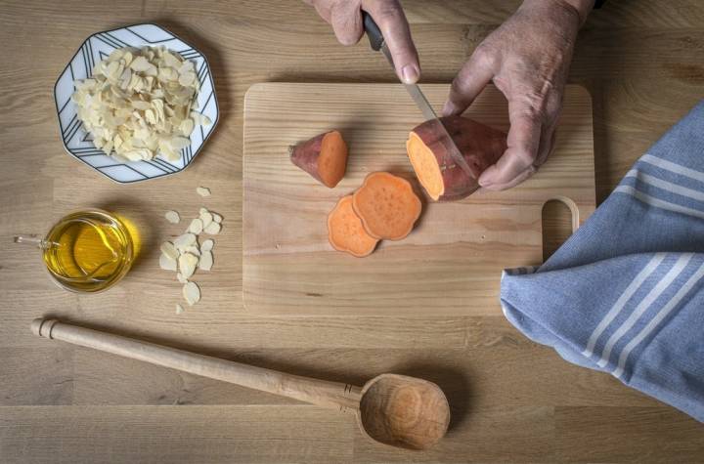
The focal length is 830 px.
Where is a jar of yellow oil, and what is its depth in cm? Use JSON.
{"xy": [87, 250], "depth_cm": 78.5}
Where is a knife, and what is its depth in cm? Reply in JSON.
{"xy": [415, 95], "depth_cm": 73.1}
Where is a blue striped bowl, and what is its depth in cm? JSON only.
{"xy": [83, 71], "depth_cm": 79.2}
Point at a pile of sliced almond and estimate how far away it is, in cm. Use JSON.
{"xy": [141, 104], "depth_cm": 77.8}
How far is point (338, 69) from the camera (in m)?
0.81
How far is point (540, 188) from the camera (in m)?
0.79
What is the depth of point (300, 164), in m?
0.77
